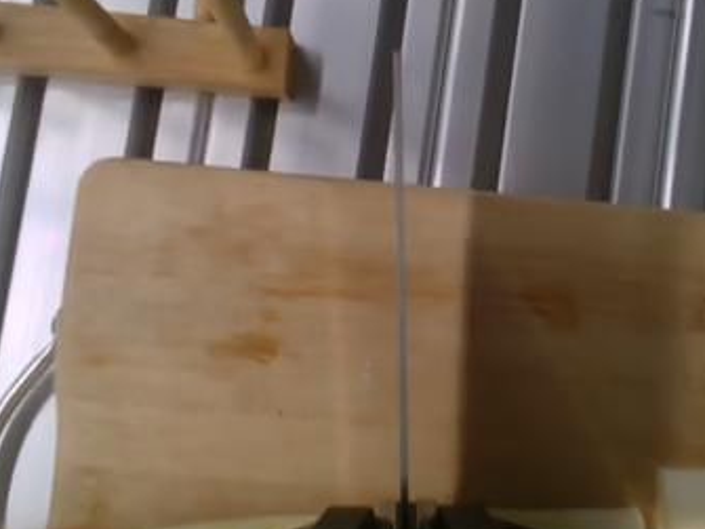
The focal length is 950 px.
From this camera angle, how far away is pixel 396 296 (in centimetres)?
30.2

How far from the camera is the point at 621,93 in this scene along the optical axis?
12.64 inches

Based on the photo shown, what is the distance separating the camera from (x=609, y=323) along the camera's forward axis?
0.301 m

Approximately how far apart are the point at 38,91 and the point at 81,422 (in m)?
0.114

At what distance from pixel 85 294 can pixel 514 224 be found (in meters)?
0.139

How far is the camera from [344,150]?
0.326 meters

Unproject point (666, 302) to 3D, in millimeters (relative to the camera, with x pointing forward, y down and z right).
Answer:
(300, 12, 101)

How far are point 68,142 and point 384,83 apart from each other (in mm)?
109

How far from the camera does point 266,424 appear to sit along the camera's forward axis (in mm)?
303

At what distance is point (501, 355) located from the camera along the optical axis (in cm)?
30.1

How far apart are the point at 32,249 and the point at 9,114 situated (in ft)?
0.155

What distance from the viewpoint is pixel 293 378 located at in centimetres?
30.4

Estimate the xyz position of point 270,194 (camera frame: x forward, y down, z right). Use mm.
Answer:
(311, -23, -26)

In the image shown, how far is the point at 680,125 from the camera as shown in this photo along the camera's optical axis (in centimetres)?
31.9

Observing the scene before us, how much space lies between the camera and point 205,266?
0.309 m

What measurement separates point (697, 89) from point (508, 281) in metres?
0.096

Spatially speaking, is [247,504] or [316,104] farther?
[316,104]

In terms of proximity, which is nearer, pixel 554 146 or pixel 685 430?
pixel 685 430

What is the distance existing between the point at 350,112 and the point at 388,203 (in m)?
0.039

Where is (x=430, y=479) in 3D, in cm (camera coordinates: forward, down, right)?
(29.9, 6.7, 2.5)

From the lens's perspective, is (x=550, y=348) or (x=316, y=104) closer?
(x=550, y=348)
